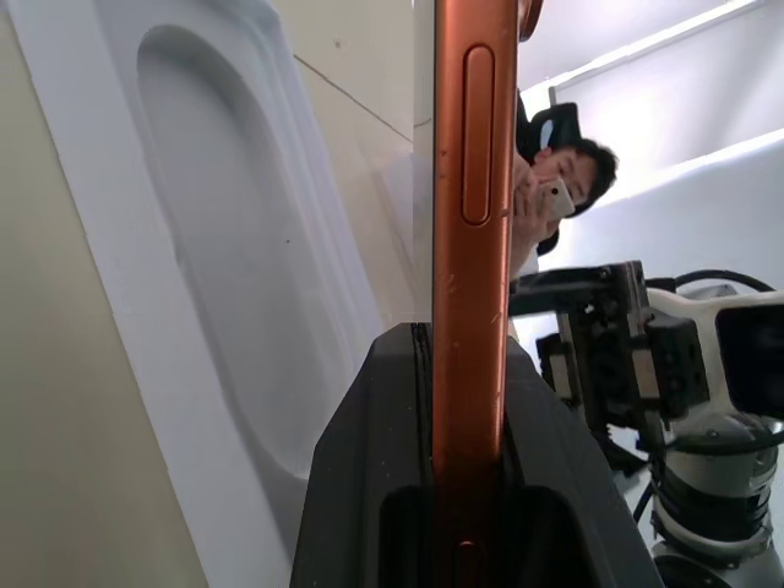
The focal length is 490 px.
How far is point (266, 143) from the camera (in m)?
0.185
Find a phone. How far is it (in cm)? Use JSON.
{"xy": [556, 190], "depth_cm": 96.7}
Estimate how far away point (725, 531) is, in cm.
28.1
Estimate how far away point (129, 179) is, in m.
0.113
